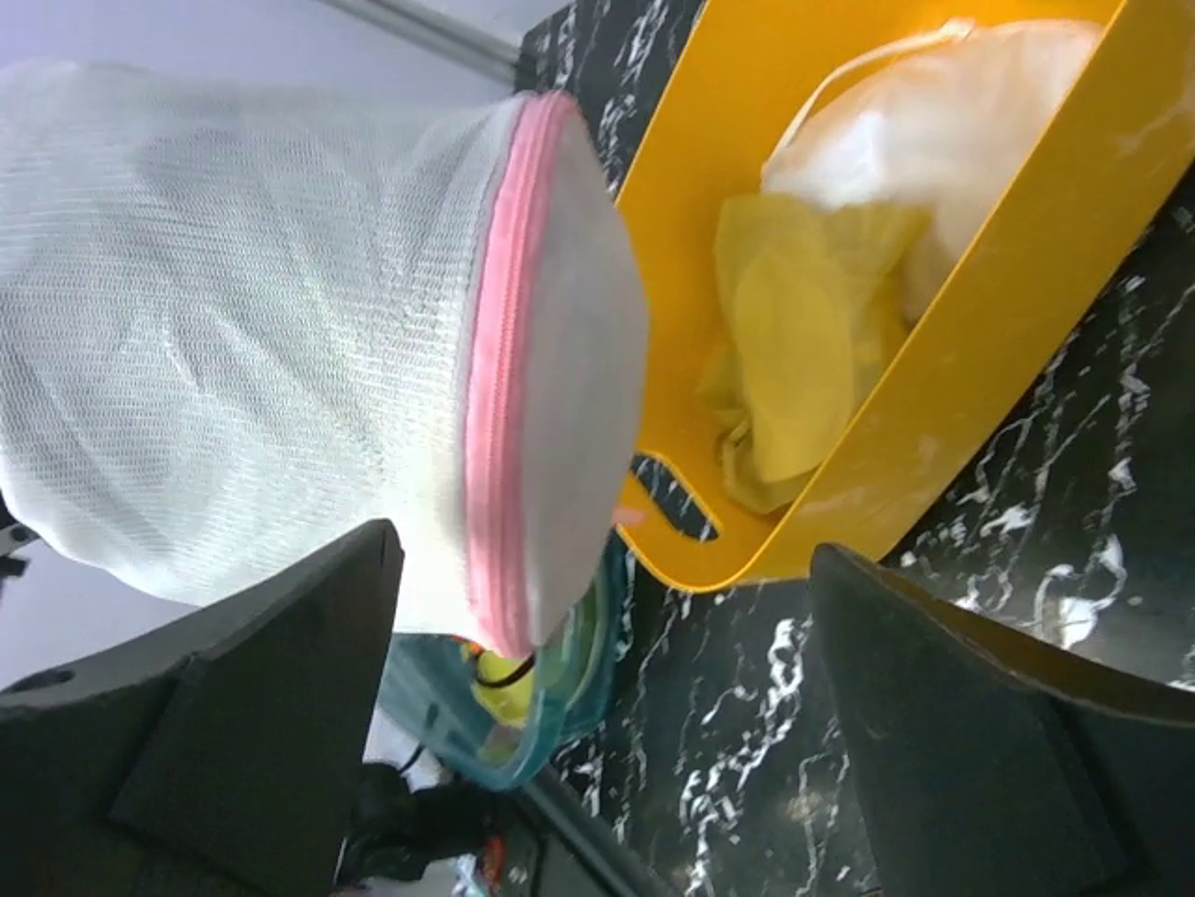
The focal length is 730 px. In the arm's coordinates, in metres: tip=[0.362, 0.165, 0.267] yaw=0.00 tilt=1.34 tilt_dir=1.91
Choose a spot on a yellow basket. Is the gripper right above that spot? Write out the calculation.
Yellow basket: pixel (971, 299)
Where the gripper would land: (1122, 605)
Offset right in the picture ≈ 0.012 m, after correcting for the viewing angle (in raw pixels, the point is left of the landing spot)
Offset up in the picture ≈ 0.098 m
Picture right, in the arm's axes = (cos(yaw), sin(yaw)) = (cos(0.00), sin(0.00)) = (1.000, 0.000)
Picture up, in the arm's axes = (-sin(yaw), cos(yaw)) = (0.000, 1.000)
Move = offset right · picture right + offset up · picture up = 0.012 · (1.000, 0.000) + 0.098 · (0.000, 1.000) = (0.012, 0.098) m
Target = tip + move = (0.362, 0.165) + (0.012, 0.098) = (0.374, 0.263) m
Distance to move = √(0.012² + 0.098²) = 0.099 m
Lined up (within 0.02 m)? 0.099 ≥ 0.02, so no
